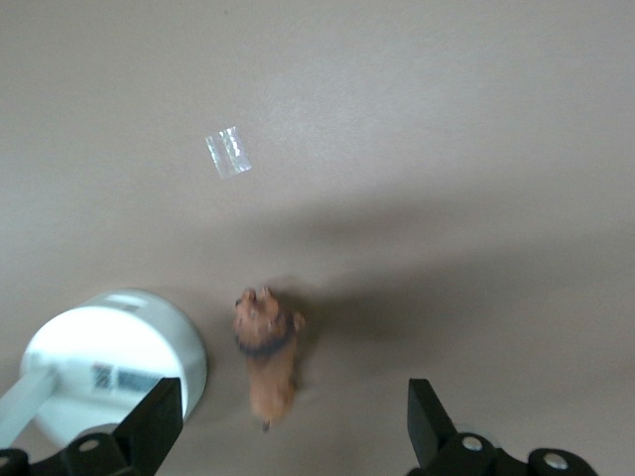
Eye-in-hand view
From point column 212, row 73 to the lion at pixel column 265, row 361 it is 0.184 meters.
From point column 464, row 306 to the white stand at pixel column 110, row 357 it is 0.246 meters.
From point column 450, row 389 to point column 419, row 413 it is 0.167 meters.
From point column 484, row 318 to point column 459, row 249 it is 0.054 meters.
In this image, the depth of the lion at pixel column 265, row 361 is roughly 0.217 meters.
